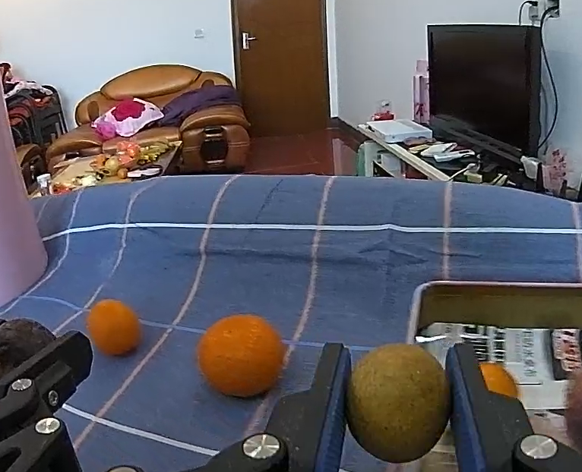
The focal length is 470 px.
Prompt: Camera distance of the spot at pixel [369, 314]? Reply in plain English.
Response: About 291 millimeters.

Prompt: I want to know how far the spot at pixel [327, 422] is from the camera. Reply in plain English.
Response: It's roughly 89 millimeters from the lens.

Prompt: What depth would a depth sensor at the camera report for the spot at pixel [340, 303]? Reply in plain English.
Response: Looks like 301 millimeters.

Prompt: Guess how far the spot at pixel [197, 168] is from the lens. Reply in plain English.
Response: The camera is 3301 millimeters from the spot at pixel [197, 168].

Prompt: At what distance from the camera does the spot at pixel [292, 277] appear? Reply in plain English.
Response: About 324 millimeters from the camera.

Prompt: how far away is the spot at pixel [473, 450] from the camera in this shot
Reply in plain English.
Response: Roughly 76 millimeters.

